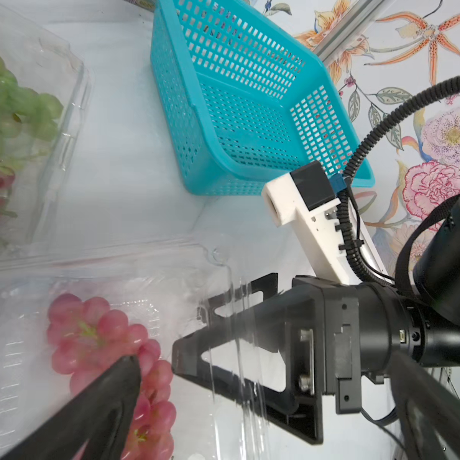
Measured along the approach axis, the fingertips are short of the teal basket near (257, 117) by 429 mm.
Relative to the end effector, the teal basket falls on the left.
